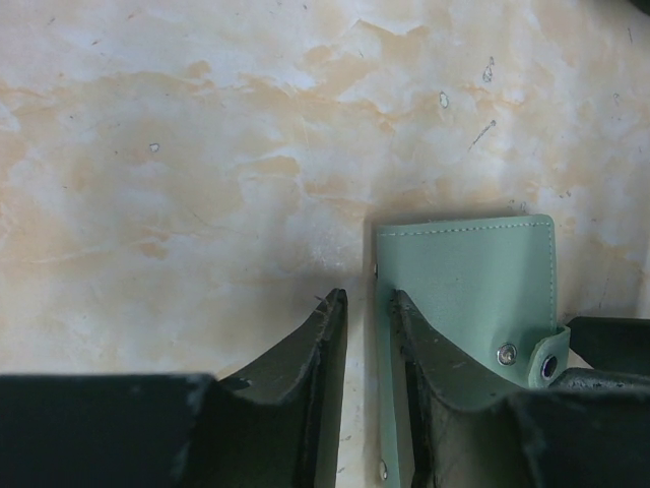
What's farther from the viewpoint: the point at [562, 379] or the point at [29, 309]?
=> Between the point at [562, 379] and the point at [29, 309], the one lying at greater depth is the point at [562, 379].
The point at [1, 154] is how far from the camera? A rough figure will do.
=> Looking through the camera, the point at [1, 154] is about 118 millimetres away.
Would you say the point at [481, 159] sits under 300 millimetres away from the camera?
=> Yes.
